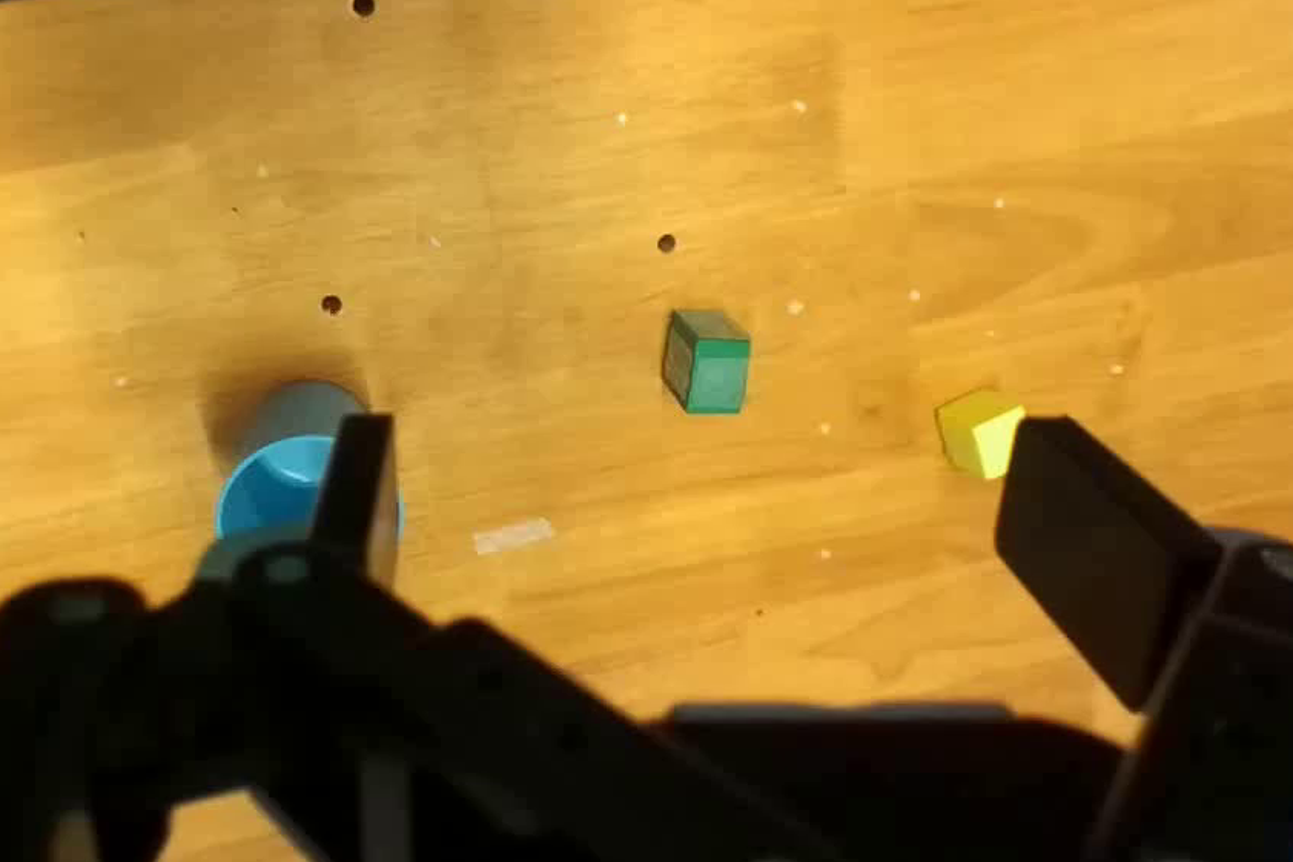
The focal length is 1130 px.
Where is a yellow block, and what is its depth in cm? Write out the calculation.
Pixel: (983, 415)
Opposite edges: (963, 468), (988, 391)
Span in the image = √((988 - 963)² + (468 - 391)²) = 81 px
True span ≈ 4.4 cm
Depth = focal length × true span / span in the image = 1130 × 4.4 / 81 = 61.4 cm
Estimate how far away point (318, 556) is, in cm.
11.6
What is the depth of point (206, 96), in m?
0.50
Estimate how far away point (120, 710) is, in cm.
9.5
